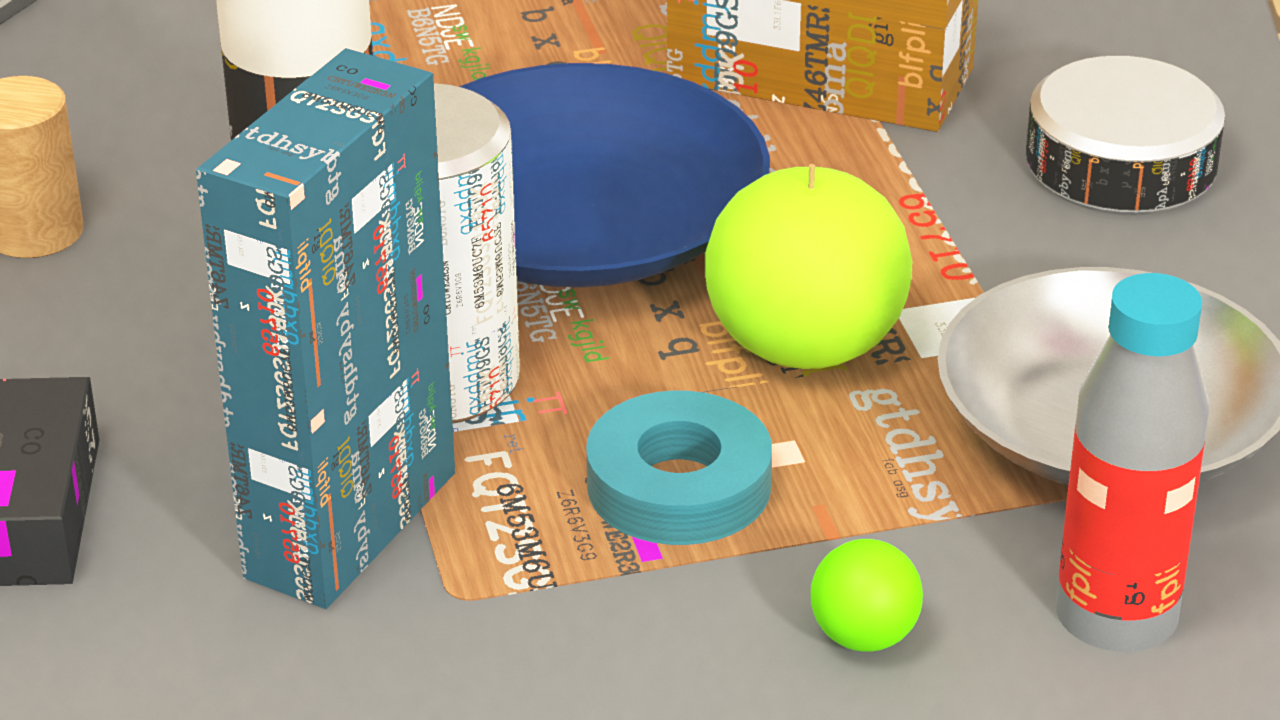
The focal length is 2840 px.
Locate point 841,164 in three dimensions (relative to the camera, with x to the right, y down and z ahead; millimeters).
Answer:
(90, -88, 1271)

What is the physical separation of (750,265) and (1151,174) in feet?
0.710

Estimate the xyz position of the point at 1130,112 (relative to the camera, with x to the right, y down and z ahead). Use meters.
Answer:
(0.215, -0.108, 1.241)

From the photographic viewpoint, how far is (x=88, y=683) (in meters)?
1.002

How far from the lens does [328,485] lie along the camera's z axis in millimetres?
1005

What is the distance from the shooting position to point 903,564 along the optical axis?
0.998 meters

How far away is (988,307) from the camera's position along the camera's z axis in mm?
1135

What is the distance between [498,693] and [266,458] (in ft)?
0.382

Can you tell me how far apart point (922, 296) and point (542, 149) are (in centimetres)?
19.2

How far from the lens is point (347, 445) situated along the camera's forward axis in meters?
1.009

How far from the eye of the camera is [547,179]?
1.255 metres

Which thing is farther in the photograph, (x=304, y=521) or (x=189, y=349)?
(x=189, y=349)

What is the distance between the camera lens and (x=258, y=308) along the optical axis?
96.0 cm

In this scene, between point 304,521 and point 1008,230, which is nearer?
point 304,521

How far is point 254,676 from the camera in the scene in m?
1.005

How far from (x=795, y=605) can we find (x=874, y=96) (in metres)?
0.337

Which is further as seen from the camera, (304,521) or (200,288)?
(200,288)
